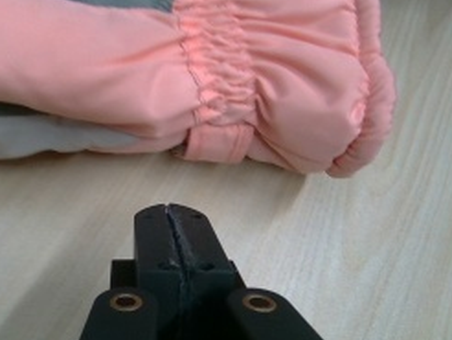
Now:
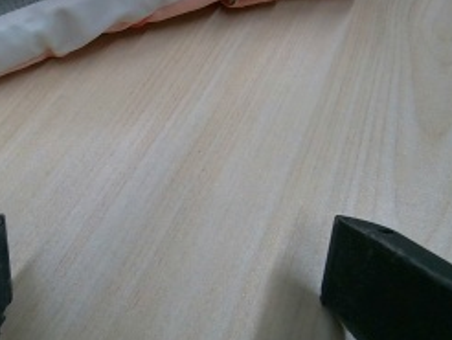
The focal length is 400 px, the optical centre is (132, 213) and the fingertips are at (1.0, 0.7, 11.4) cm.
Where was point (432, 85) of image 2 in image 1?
[359, 218]
